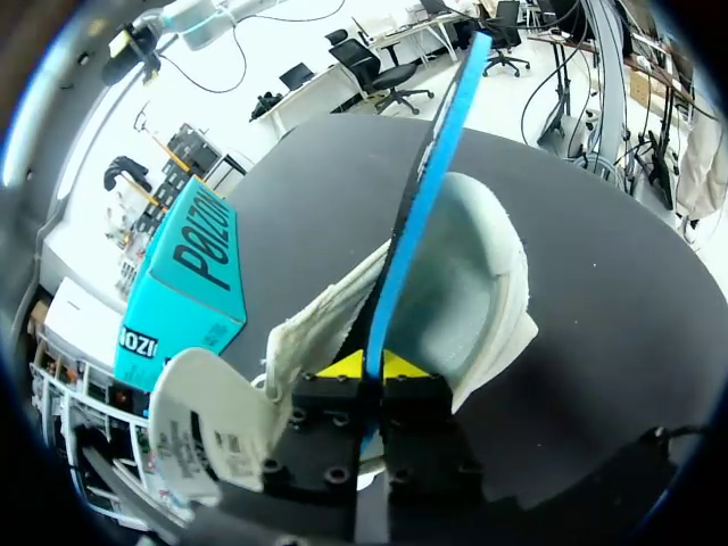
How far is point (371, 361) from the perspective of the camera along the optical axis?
0.094 metres

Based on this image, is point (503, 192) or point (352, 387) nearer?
point (352, 387)

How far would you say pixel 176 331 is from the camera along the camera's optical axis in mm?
232

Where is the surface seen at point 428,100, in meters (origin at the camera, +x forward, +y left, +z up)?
(1.890, -0.586, 1.648)

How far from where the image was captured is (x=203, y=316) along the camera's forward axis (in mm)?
247

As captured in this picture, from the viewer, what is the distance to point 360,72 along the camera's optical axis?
1.631 metres

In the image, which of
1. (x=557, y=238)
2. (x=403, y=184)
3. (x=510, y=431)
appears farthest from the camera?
(x=403, y=184)

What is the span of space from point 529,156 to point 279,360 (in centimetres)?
30.9

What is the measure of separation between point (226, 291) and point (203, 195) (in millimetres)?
295

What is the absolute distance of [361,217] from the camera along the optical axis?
0.929 feet

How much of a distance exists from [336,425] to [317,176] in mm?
409

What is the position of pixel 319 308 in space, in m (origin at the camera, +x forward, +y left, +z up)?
(0.127, 0.027, -0.022)

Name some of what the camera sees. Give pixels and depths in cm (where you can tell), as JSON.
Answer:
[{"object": "white shoe", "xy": [478, 284]}, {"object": "thin blue insole", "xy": [422, 211], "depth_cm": 6.7}]

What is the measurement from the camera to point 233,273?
1.154ft

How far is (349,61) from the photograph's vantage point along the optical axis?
5.295 ft

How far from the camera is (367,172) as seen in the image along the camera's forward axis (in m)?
0.330

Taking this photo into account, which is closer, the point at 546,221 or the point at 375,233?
the point at 546,221

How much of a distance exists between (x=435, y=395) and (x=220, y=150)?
2.857 meters
